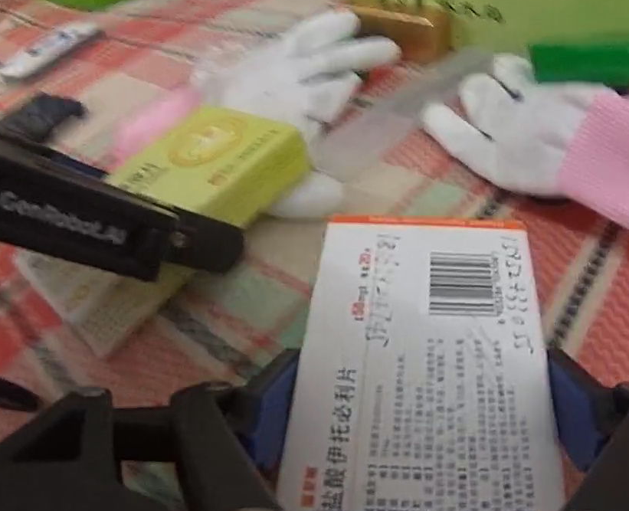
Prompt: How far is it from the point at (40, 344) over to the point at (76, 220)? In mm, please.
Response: 105 millimeters.

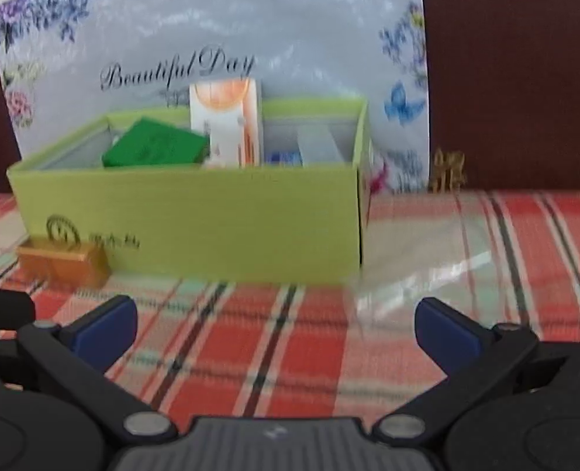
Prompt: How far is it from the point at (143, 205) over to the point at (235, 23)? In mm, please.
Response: 194 millimeters.

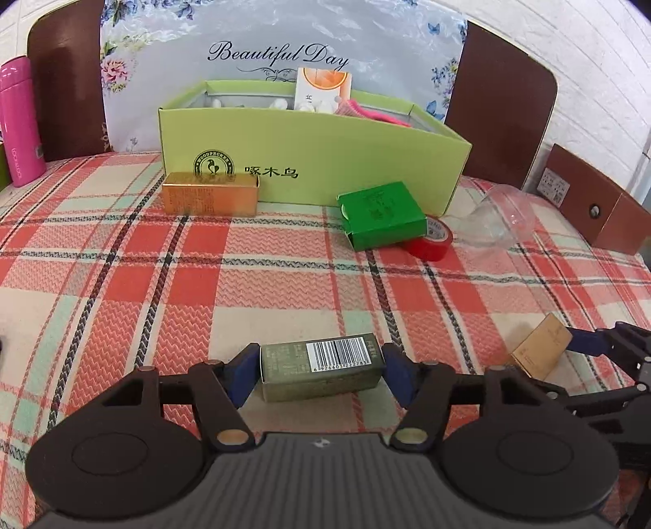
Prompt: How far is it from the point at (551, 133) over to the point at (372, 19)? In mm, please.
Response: 395 millimeters.

